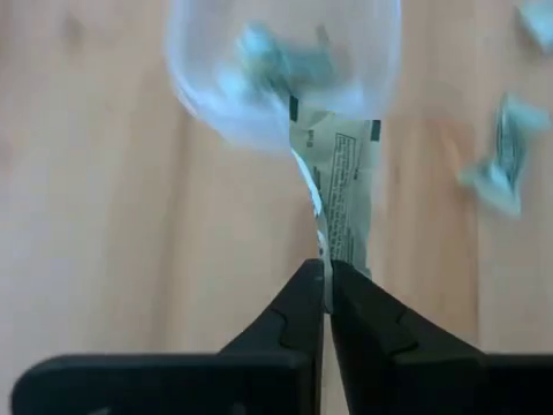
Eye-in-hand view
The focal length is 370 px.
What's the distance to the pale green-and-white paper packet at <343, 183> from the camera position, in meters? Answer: Roughly 0.105 m.
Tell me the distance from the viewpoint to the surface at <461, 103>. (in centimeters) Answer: Roughly 18.4 cm.
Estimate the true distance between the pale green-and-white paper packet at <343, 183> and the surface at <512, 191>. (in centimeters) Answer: Roughly 10.6 cm.
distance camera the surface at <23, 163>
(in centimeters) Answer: It's roughly 18.8 cm from the lens.
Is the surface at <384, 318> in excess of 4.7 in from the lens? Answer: no
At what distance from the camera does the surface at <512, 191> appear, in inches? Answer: Close to 6.4 in.
